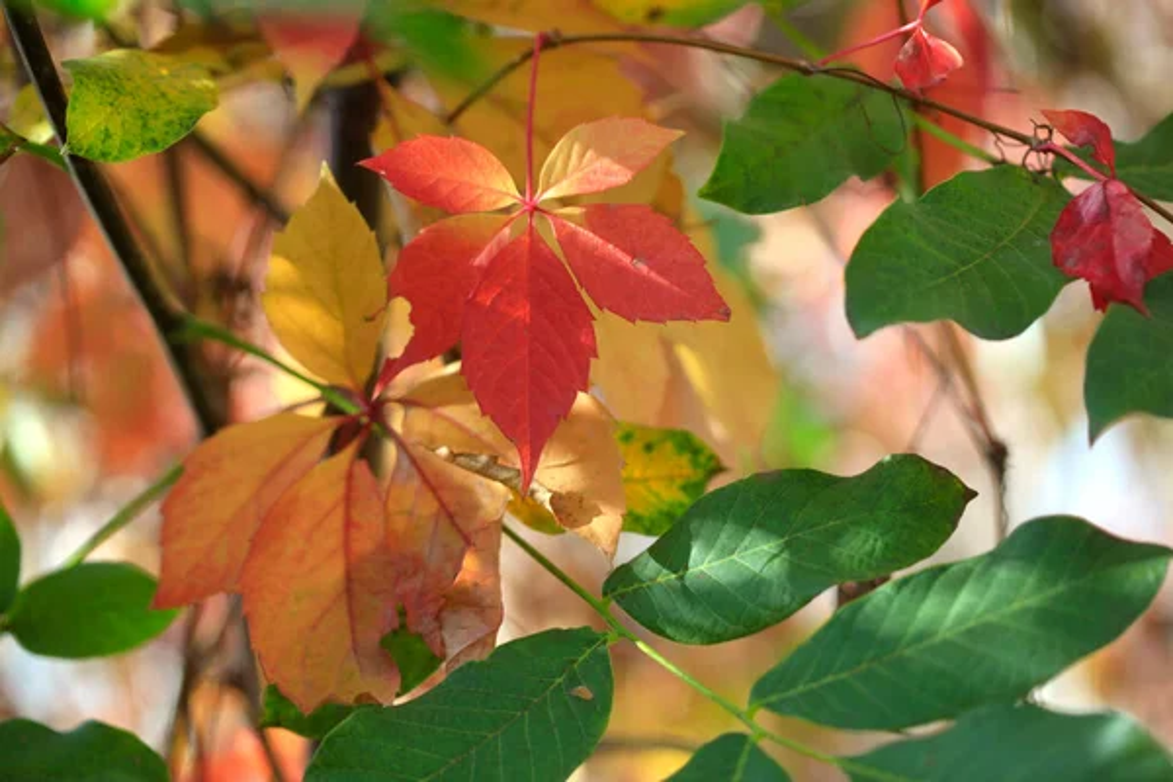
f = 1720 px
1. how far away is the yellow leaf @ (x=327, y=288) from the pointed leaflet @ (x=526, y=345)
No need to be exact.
Approx. 0.10 m.
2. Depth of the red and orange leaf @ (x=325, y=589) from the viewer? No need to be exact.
Approx. 0.56 m.
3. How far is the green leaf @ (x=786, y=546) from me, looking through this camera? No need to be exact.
Approx. 0.51 m.
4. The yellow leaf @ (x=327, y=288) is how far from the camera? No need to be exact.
Approx. 0.58 m.
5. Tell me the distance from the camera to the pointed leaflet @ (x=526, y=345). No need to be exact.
Approx. 0.52 m.
